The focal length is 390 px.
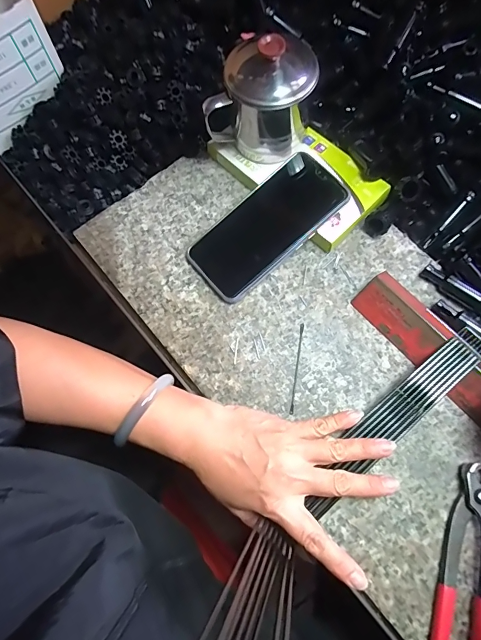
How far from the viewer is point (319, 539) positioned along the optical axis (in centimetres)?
28.0

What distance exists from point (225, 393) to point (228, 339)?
0.169 ft

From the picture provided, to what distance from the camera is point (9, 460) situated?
0.267 meters

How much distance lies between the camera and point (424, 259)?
38.8cm

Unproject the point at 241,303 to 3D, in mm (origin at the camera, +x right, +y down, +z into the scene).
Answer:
(1, -16, 378)

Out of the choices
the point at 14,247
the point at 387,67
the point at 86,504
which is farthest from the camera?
the point at 14,247

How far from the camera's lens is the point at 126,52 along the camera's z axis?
41.0 centimetres

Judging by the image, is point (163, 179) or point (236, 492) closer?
point (236, 492)

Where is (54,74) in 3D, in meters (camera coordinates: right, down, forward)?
(-0.203, -0.268, 0.423)

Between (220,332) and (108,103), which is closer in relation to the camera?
(220,332)

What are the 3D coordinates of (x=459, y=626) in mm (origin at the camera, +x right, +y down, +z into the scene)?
(164, 230, 291)

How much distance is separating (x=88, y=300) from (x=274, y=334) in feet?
3.283

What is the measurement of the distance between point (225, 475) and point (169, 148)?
343 millimetres

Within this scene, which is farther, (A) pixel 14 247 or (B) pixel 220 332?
(A) pixel 14 247

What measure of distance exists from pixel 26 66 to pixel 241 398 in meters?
0.400

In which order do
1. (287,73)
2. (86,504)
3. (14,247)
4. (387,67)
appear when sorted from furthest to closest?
(14,247), (387,67), (287,73), (86,504)

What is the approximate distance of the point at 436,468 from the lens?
327mm

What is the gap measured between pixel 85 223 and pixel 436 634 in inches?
18.58

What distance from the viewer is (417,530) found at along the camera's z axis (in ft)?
1.025

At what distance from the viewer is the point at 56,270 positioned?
3.758 feet

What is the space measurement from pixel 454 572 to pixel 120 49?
57.4 cm

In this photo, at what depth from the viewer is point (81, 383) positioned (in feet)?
0.993

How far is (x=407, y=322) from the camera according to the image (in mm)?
348
